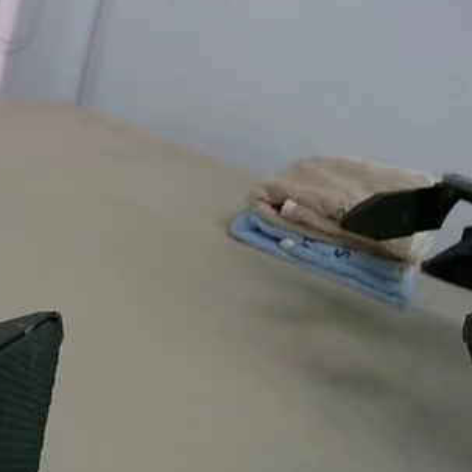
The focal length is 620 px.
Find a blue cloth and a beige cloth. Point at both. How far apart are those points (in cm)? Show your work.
Blue cloth: pixel (383, 279), depth ≈ 49.7 cm
Beige cloth: pixel (309, 198), depth ≈ 54.3 cm
Difference in the image plane ≈ 8.9 cm
Depth difference = 54.3 - 49.7 = 4.6 cm
Straight-line distance = √(difference in the image plane² + depth difference²) = √(8.9² + 4.6²) = 10.0 cm
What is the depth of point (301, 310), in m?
0.42
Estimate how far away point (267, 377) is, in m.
0.32
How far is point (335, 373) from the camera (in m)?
0.34
